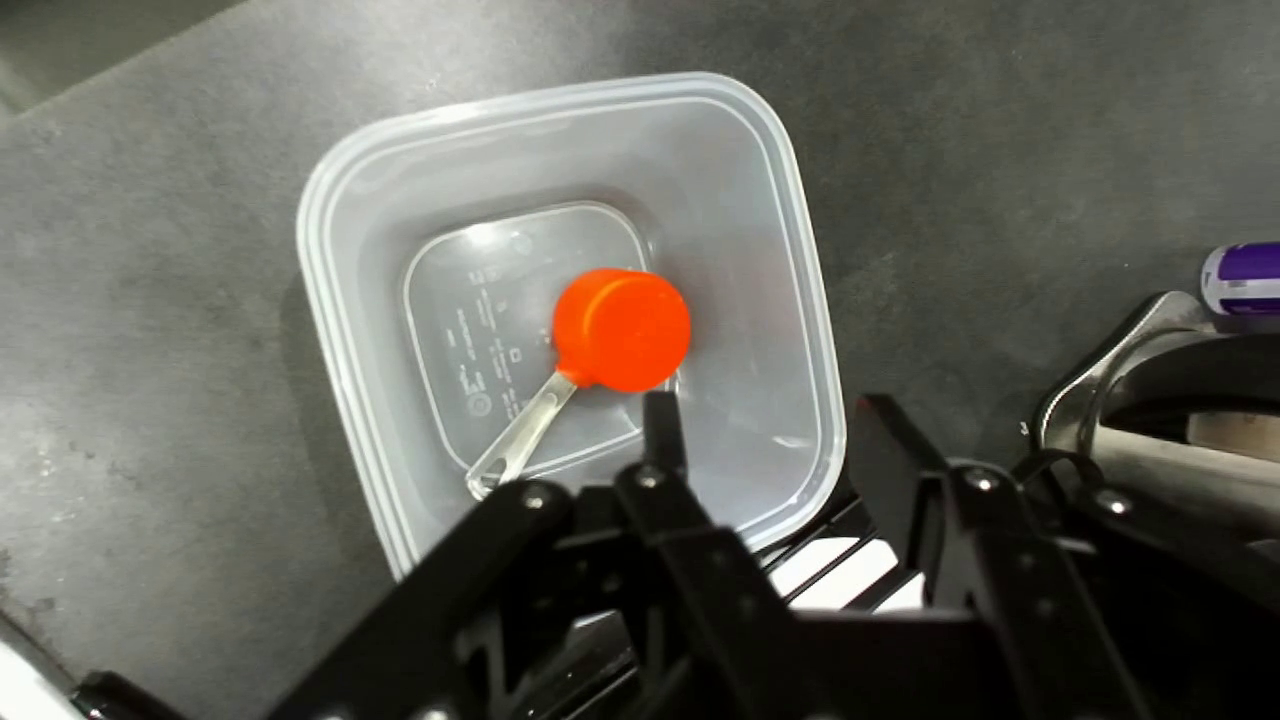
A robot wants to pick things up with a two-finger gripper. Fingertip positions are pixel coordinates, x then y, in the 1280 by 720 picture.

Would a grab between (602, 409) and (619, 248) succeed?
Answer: Yes

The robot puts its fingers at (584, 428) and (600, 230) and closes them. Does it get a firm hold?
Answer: Yes

